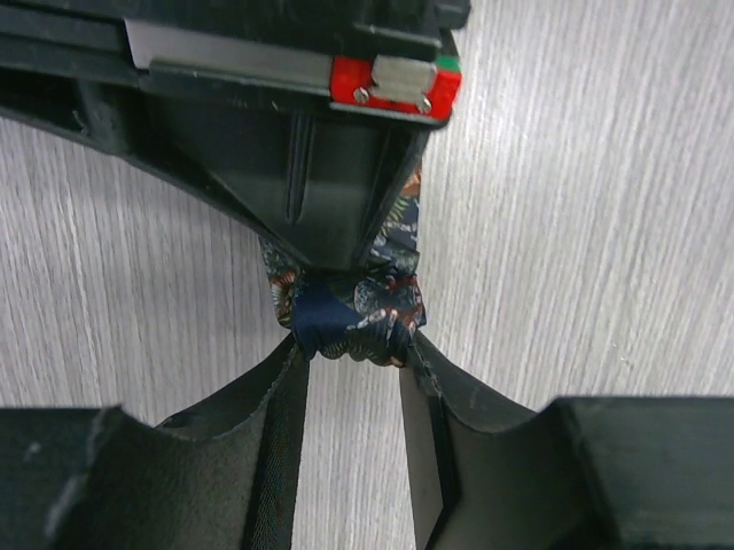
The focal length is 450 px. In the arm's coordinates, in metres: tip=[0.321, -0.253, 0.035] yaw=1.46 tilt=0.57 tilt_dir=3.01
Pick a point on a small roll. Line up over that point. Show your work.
Small roll: at (350, 315)
Where the gripper would land: (357, 332)
Gap right in the image: about -0.003 m
Gap up in the image: about 0.014 m
Image right, in the arm's axes = (cos(yaw), sin(yaw)) = (cos(1.46), sin(1.46)) = (0.111, 0.994)
Image up, in the arm's axes = (-sin(yaw), cos(yaw)) = (-0.994, 0.111)
Move = gap right * image right + gap up * image up = -0.003 * (0.111, 0.994) + 0.014 * (-0.994, 0.111) = (-0.014, -0.001) m
Target = tip + move = (0.321, -0.253) + (-0.014, -0.001) = (0.307, -0.254) m
Length of the move = sqrt((-0.014)^2 + (-0.001)^2) = 0.014 m
Lined up before moving (within 0.02 m)? 0.014 < 0.02, so yes
